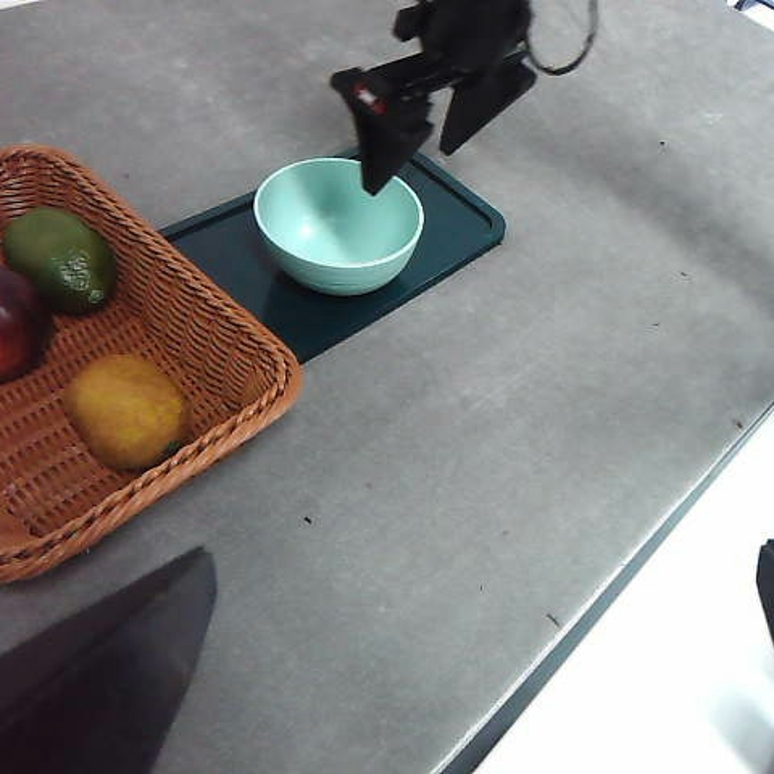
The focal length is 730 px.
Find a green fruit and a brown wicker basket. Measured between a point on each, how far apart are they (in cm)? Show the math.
Green fruit: pixel (62, 258), depth ~ 45.7 cm
Brown wicker basket: pixel (203, 323), depth ~ 46.0 cm
Difference across the image ~ 9.6 cm
Depth difference = 46.0 - 45.7 = 0.3 cm
Distance = sqrt(difference across the image**2 + depth difference**2) = sqrt(9.6**2 + 0.3**2) = 9.6 cm
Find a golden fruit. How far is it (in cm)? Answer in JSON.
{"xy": [128, 411], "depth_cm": 40.5}
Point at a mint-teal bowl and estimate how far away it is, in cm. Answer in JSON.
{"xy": [337, 223], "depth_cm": 58.3}
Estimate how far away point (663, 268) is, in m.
0.65
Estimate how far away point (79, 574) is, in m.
0.40
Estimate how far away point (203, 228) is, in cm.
57.4
